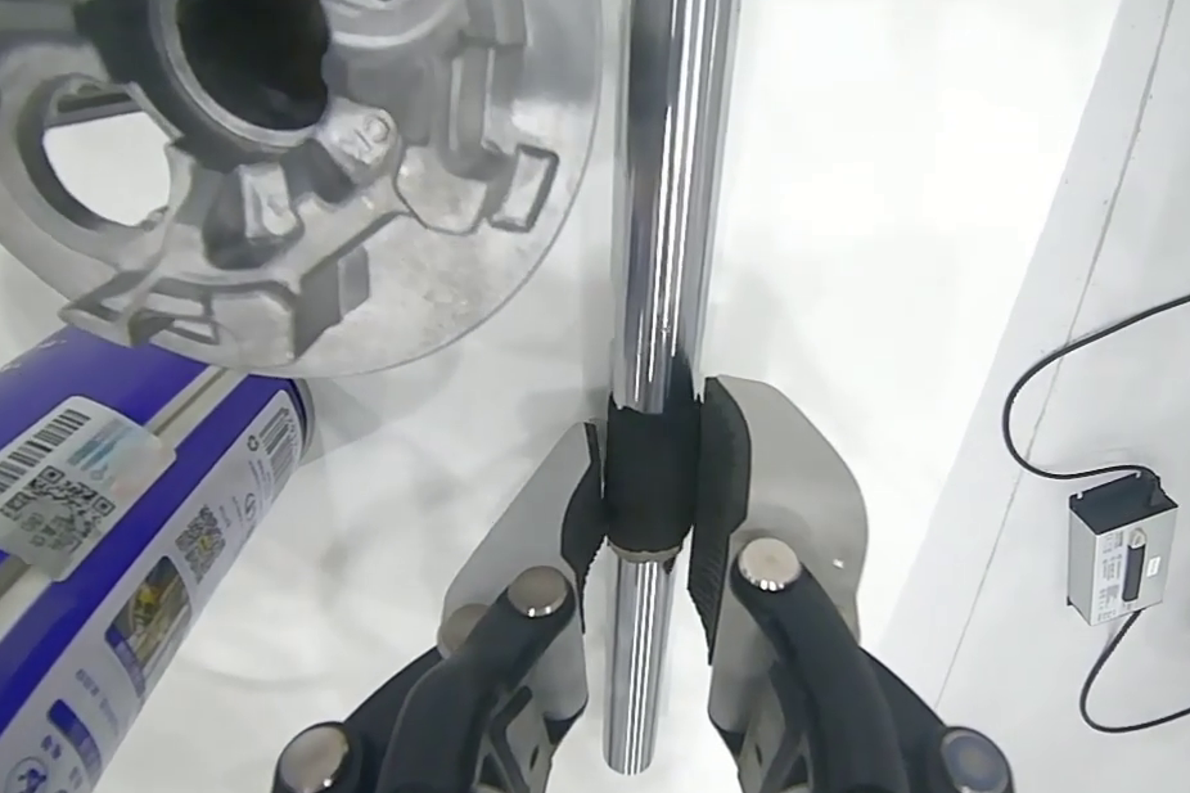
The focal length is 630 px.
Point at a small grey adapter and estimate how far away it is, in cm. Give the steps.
Position in the image: (1118, 546)
Edges: (1067, 544), (1171, 547)
Apparent size = √((1171 - 1067)² + (547 - 544)²) = 104 px
Real size ≈ 14.4 cm
Depth = focal length × real size / apparent size = 630 × 14.4 / 104 = 87.2 cm
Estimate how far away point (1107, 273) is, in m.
0.706
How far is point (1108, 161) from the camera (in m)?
0.639
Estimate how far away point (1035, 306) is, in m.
0.722
